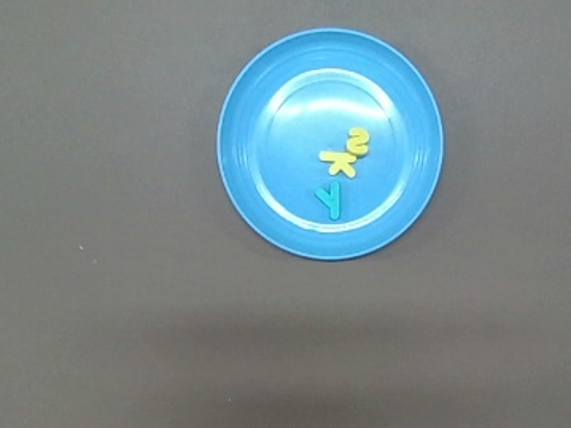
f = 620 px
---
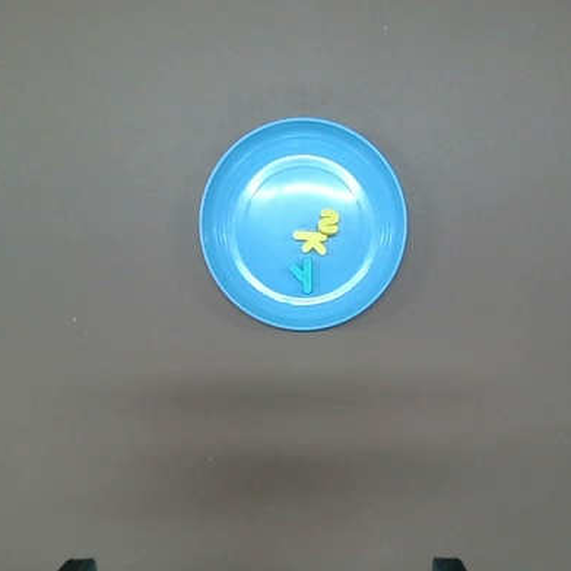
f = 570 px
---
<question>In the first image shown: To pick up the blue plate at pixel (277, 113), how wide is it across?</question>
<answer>approximately 19.9 centimeters</answer>
